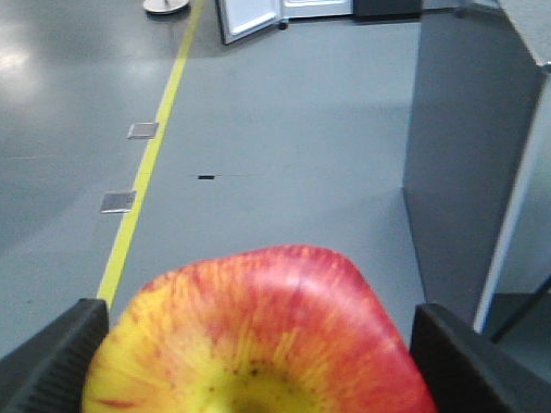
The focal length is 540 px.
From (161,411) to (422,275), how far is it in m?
1.57

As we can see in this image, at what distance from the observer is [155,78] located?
8.524 feet

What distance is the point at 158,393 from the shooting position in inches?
3.80

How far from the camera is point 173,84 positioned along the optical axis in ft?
8.37

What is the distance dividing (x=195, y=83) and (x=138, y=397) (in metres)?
2.55

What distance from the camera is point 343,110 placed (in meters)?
2.28

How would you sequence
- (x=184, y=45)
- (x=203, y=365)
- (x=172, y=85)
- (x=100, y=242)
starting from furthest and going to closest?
1. (x=184, y=45)
2. (x=172, y=85)
3. (x=100, y=242)
4. (x=203, y=365)

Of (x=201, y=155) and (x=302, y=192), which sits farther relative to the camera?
(x=201, y=155)

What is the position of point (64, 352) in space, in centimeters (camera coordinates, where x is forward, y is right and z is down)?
(9.4, -3.7, 2.6)

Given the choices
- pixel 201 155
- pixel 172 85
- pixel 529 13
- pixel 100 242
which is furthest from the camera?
pixel 172 85

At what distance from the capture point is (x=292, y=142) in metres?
2.14

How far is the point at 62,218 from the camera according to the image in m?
1.92

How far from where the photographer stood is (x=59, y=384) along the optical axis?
0.296ft

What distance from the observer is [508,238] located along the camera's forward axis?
3.157 ft

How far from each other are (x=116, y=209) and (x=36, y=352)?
6.301ft

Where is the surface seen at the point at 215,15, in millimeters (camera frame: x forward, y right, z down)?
(3059, -342, -1089)

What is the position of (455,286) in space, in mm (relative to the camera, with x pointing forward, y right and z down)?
(1223, 405, 180)

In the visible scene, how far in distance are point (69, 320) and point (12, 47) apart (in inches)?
131.87

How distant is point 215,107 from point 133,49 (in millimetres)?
787

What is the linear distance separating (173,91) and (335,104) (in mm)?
767

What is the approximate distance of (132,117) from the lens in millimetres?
2371

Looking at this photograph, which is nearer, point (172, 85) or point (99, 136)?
point (99, 136)
